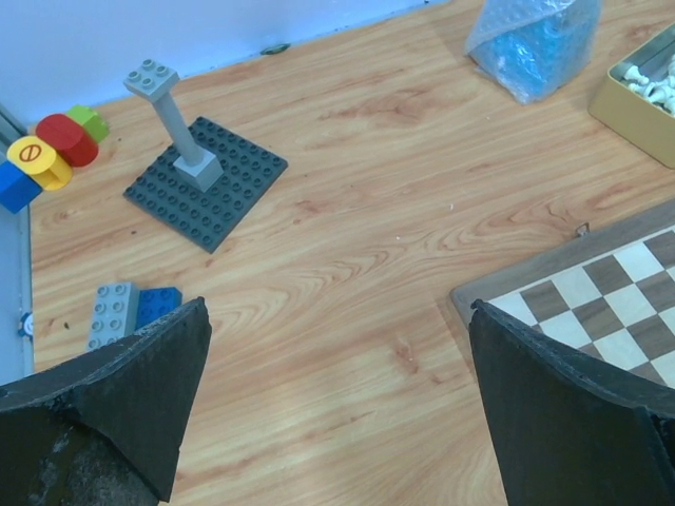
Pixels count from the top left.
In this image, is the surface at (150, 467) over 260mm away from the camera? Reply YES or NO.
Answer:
NO
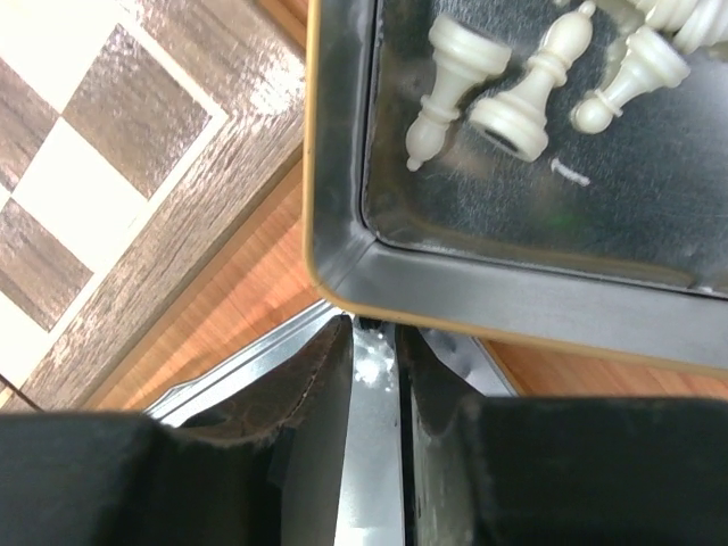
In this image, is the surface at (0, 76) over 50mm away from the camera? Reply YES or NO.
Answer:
YES
